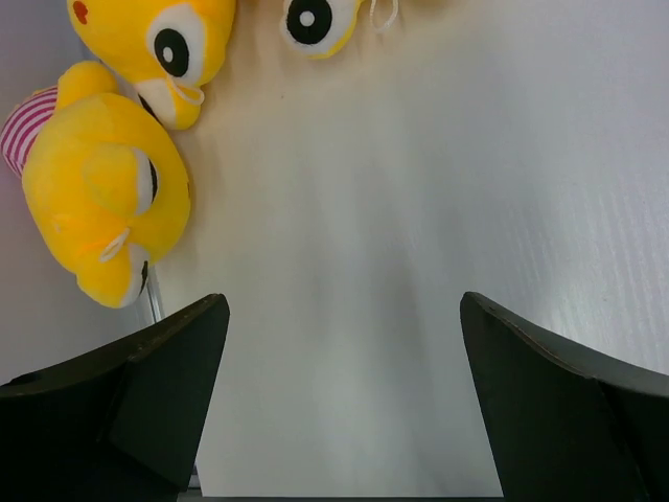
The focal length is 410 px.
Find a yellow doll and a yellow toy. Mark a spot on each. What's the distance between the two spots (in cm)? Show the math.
Yellow doll: pixel (317, 26), depth ≈ 20.3 cm
Yellow toy: pixel (106, 178), depth ≈ 20.3 cm
Gap across the image ≈ 13.0 cm
Depth gap = 20.3 - 20.3 = 0.0 cm
Straight-line distance = √(gap across the image² + depth gap²) = √(13.0² + 0.0²) = 13.0 cm
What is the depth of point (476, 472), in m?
0.230
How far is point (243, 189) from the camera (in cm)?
27.6
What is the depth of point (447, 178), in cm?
22.7
